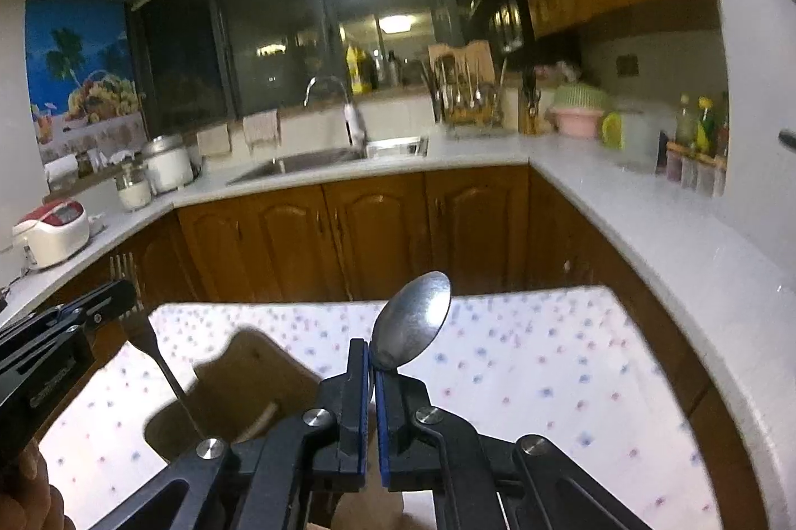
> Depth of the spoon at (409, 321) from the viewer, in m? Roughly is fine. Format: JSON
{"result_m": 0.11}
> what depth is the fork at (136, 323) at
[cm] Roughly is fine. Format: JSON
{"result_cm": 17}
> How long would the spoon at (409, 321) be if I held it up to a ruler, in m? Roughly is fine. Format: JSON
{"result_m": 0.04}
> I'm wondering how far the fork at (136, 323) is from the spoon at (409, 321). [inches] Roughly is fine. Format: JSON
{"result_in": 6}
